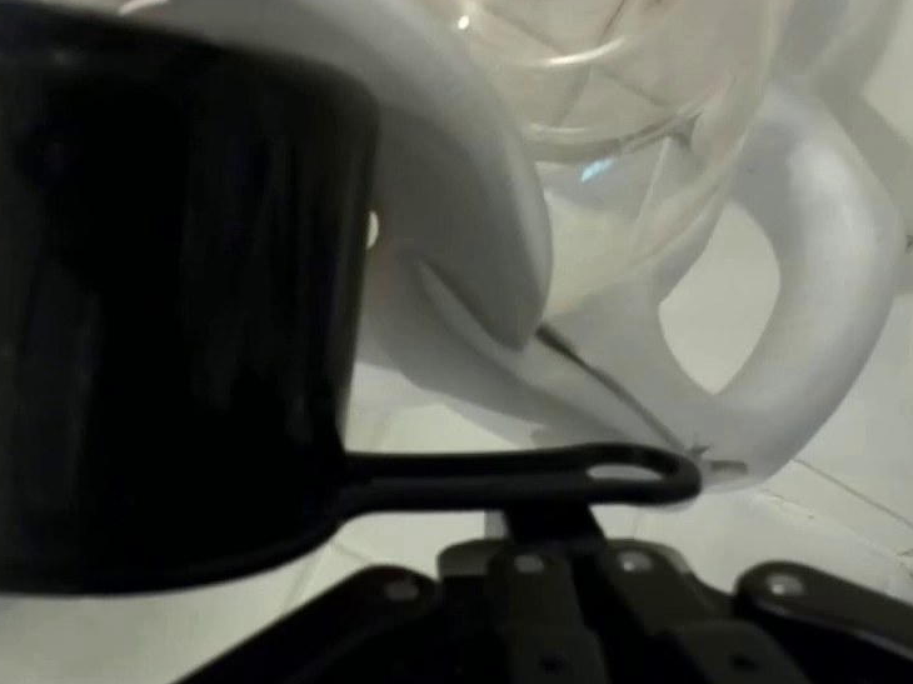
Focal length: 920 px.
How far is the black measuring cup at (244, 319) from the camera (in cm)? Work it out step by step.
Real size ≈ 6.2 cm
Edge pixels: (233, 579), (256, 53)
Apparent size = √((256 - 233)² + (579 - 53)²) = 527 px
Depth = focal length · real size / apparent size = 920 · 6.2 / 527 = 10.8 cm
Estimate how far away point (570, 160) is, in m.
0.24
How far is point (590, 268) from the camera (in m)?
0.17
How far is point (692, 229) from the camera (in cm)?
19.0
